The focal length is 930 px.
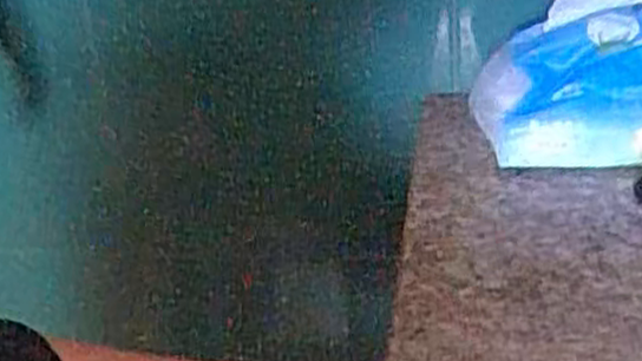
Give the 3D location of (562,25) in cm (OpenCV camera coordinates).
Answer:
(13.6, -8.7, 50.8)

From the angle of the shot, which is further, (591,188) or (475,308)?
(591,188)

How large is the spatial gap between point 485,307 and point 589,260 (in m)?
0.062

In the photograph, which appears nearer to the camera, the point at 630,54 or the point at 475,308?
the point at 475,308

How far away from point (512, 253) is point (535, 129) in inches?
3.36

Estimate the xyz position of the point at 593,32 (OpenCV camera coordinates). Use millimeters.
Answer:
(151, -82, 501)

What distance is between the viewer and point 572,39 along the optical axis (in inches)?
19.81

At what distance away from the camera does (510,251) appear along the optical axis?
466 millimetres

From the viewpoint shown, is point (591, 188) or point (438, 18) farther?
point (438, 18)

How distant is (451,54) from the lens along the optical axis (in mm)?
659

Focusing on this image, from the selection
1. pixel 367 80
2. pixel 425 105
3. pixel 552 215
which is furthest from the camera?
pixel 425 105

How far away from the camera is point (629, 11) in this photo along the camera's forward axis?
19.64 inches

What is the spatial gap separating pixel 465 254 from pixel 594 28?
5.82 inches

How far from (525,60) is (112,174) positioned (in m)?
0.248

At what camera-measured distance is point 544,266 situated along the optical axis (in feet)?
1.488

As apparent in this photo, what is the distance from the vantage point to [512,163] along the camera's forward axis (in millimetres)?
520

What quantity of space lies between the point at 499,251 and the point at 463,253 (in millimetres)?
19

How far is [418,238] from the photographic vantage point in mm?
484

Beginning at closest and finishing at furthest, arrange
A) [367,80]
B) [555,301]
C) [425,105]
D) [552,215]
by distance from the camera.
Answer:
[367,80]
[555,301]
[552,215]
[425,105]

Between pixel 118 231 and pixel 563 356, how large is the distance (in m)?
0.299

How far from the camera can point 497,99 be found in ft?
1.738

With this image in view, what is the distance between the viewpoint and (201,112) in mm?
450

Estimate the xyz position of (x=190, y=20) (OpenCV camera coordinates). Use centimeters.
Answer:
(-5.1, -6.3, 36.7)
